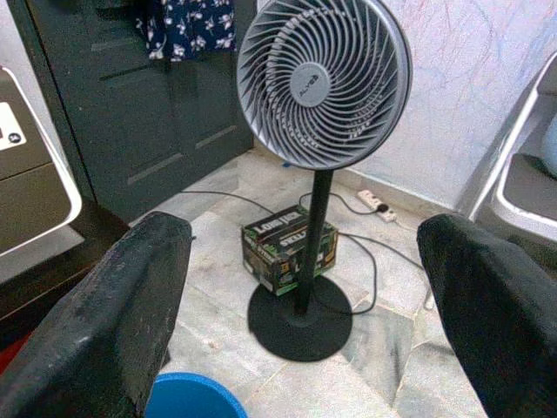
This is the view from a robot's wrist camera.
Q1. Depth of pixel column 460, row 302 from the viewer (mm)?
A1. Approximately 80 mm.

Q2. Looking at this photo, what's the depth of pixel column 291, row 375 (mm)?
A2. The camera is 826 mm from pixel column 291, row 375.

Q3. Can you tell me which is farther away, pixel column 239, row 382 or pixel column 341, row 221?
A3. Pixel column 341, row 221 sits farther back.

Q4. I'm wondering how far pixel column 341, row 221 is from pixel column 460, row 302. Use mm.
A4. Somewhere around 1151 mm.

